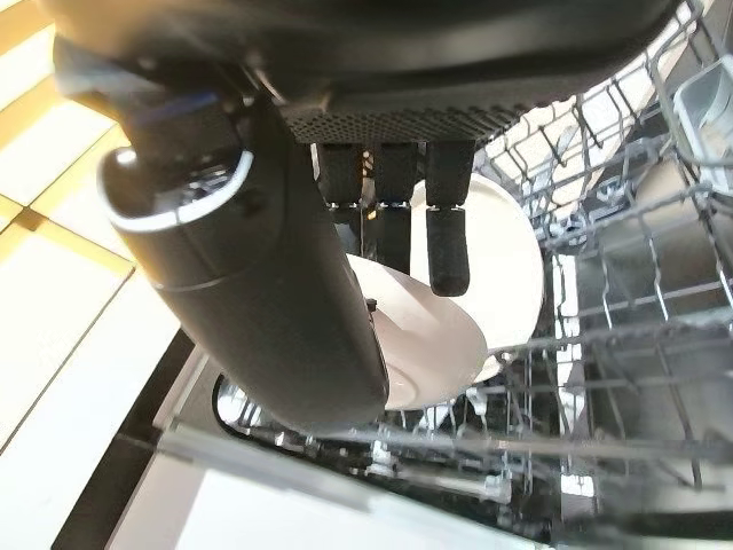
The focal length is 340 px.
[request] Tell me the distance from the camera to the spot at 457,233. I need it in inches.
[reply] approximately 5.4 in
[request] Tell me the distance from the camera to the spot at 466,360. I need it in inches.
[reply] approximately 5.6 in
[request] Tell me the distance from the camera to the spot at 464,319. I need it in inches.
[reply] approximately 5.5 in
